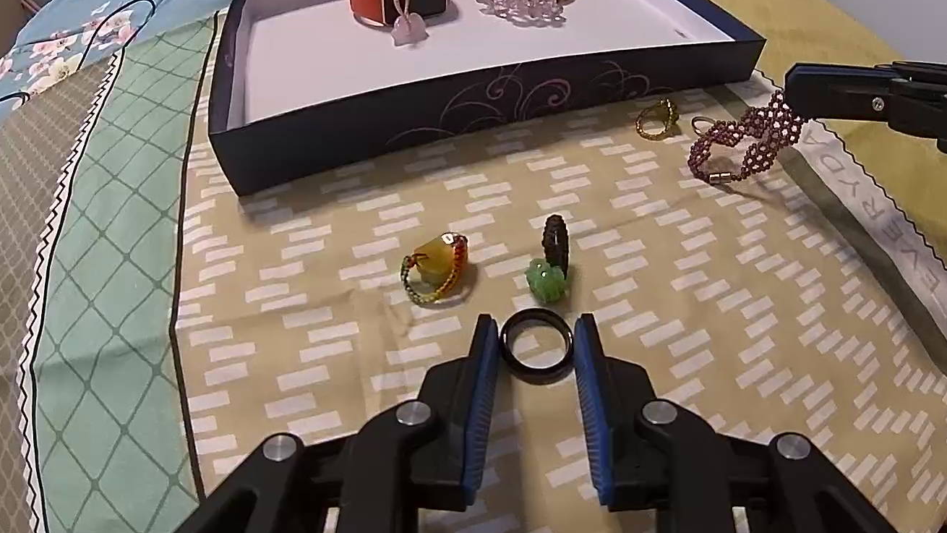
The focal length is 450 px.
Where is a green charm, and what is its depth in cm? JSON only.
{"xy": [547, 280], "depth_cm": 13.5}
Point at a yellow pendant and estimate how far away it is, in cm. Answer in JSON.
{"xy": [439, 267], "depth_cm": 13.5}
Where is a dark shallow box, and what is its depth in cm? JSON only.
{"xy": [457, 104], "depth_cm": 17.3}
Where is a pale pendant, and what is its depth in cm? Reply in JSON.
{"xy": [408, 30], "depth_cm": 22.9}
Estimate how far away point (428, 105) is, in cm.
16.6
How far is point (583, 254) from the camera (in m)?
0.156
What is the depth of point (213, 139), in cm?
12.7
